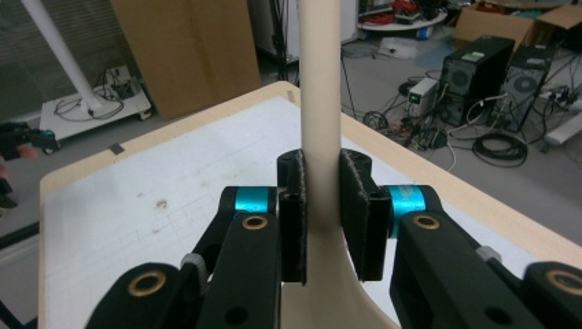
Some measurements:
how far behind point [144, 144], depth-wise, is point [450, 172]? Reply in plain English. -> Point [450, 172] is farther by 0.73 m.
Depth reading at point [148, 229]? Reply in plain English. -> The depth is 0.44 m.
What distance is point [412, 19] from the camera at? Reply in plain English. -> About 2.52 m from the camera.
